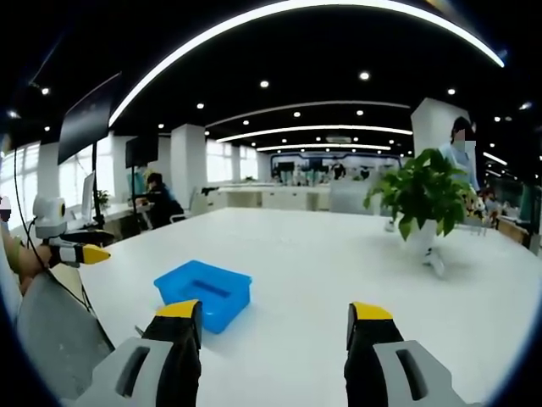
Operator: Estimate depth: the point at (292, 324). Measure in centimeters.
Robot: 26.0 cm.
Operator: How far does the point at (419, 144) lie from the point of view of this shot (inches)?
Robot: 90.4 in.
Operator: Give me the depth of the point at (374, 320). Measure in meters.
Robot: 0.103 m.
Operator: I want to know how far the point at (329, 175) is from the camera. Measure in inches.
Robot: 191.8 in.
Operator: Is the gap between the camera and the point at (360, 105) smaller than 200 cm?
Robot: No.
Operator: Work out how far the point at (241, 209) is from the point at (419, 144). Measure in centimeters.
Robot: 338.3 cm.
